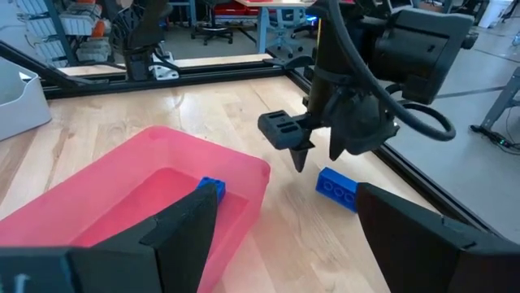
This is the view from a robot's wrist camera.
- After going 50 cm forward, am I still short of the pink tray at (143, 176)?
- no
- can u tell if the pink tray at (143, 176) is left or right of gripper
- Confirmed: left.
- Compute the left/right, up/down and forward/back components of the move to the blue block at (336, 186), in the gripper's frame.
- You'd move 8.8 cm to the right, 11.3 cm down and 21.0 cm forward.
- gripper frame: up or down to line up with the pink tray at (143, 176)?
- For pointing at the pink tray at (143, 176), the required vertical shift in the gripper's own frame is down.
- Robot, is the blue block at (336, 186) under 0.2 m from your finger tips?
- no
